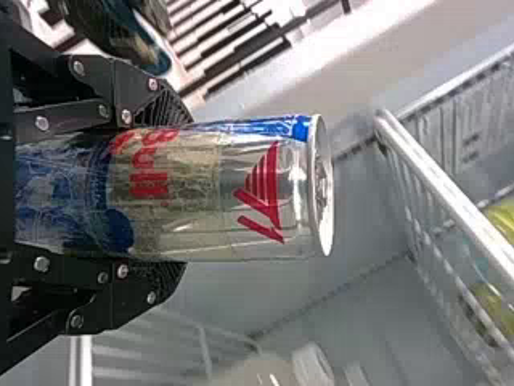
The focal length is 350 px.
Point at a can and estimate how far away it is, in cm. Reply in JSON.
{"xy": [201, 192], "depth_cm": 11.5}
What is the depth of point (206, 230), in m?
0.12
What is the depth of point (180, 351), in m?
0.38
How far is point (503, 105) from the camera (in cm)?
34.8
